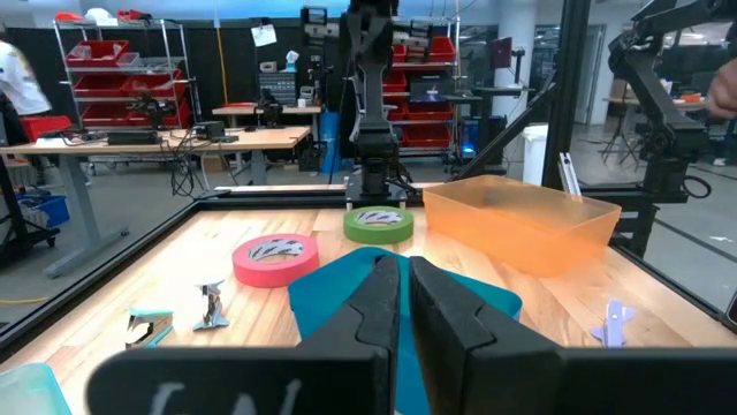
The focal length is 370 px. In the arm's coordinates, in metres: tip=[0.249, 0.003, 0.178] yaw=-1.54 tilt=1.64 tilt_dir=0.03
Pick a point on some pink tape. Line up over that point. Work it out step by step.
Pink tape: pixel (265, 276)
Going straight down, the gripper lands: below the image
Error right in the image ≈ -0.147 m
Error up in the image ≈ 0.327 m
Image right, in the arm's axes = (cos(yaw), sin(yaw)) = (cos(-1.54), sin(-1.54)) = (0.031, -1.000)
Image up, in the arm's axes = (-sin(yaw), cos(yaw)) = (1.000, 0.031)
Move = error right × image right + error up × image up = -0.147 × (0.031, -1.000) + 0.327 × (1.000, 0.031) = (0.322, 0.157) m
Goal = tip + move = (0.249, 0.003) + (0.322, 0.157) = (0.571, 0.160) m
Distance to move = √(0.322² + 0.157²) = 0.358 m
Already lined up (within 0.02 m)? 0.358 ≥ 0.02, so no
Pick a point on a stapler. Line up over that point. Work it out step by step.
Stapler: pixel (154, 317)
Going straight down, the gripper lands: below the image
Error right in the image ≈ -0.251 m
Error up in the image ≈ 0.255 m
Image right, in the arm's axes = (cos(yaw), sin(yaw)) = (cos(-1.54), sin(-1.54)) = (0.031, -1.000)
Image up, in the arm's axes = (-sin(yaw), cos(yaw)) = (1.000, 0.031)
Move = error right × image right + error up × image up = -0.251 × (0.031, -1.000) + 0.255 × (1.000, 0.031) = (0.247, 0.259) m
Goal = tip + move = (0.249, 0.003) + (0.247, 0.259) = (0.496, 0.262) m
Distance to move = √(0.247² + 0.259²) = 0.358 m
Already lined up (within 0.02 m)? 0.358 ≥ 0.02, so no
